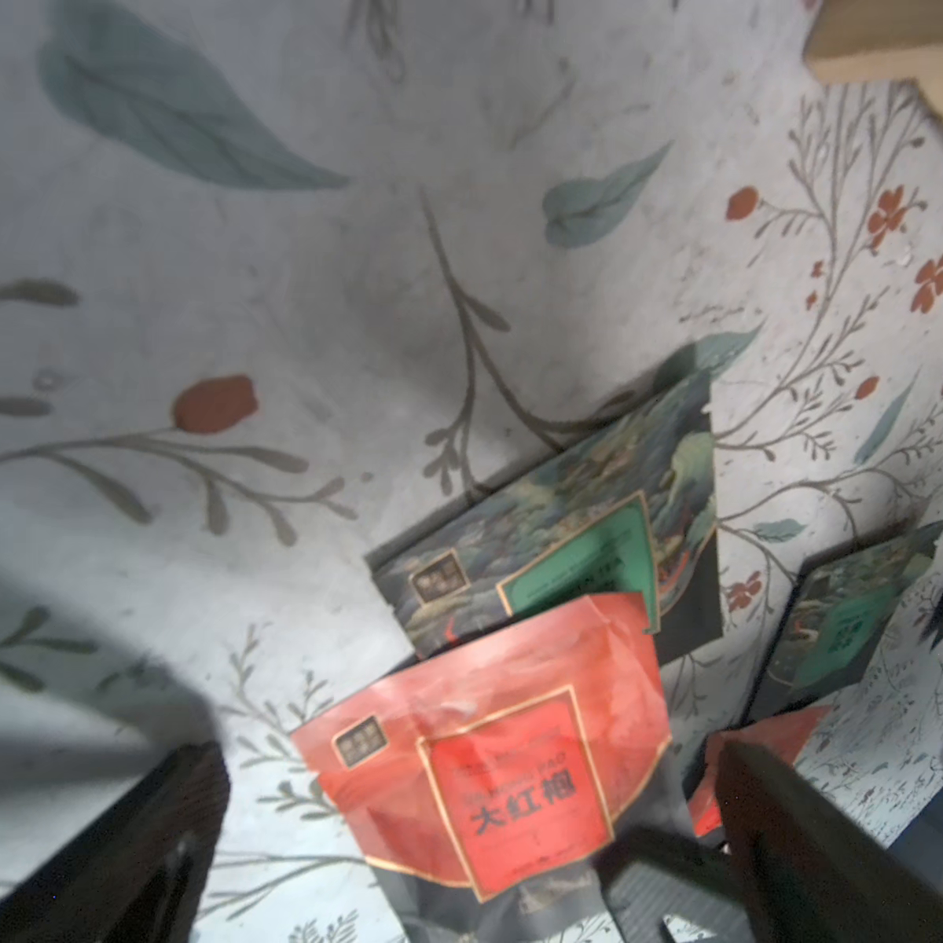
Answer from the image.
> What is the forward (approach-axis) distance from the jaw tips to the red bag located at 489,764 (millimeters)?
17
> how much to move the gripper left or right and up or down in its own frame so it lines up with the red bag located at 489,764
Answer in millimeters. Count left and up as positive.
-5, -22
